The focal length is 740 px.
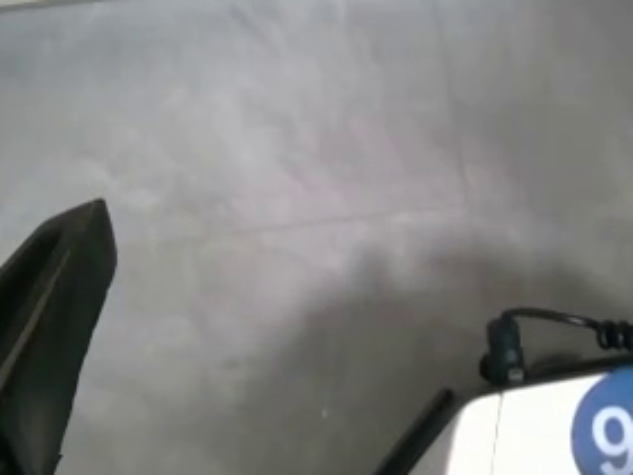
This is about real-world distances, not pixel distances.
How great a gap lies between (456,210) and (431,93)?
0.126m

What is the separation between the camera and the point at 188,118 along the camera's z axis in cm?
75.9

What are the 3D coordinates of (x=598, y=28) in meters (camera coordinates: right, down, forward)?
(0.302, -0.225, 0.787)

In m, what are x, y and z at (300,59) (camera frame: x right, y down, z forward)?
(-0.016, -0.184, 0.770)

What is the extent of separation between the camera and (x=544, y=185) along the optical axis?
758mm

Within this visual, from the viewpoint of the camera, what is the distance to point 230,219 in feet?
2.439

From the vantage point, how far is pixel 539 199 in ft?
2.479

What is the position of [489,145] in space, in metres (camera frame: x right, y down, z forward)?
(0.180, -0.096, 0.765)

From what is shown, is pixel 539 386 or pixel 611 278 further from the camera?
pixel 611 278

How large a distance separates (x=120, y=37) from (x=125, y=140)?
0.357 feet

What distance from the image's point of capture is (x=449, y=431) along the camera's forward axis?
48.5cm

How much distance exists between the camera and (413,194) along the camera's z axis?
753 millimetres

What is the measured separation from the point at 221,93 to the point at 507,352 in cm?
40.7

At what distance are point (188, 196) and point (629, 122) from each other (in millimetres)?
467

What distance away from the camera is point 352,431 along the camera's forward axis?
0.715m

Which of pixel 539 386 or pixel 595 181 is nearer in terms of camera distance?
pixel 539 386

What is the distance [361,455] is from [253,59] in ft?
1.359

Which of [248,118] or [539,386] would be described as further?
[248,118]

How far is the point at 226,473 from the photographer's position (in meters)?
0.706

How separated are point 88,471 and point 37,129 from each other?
341 mm

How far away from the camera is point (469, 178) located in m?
0.758
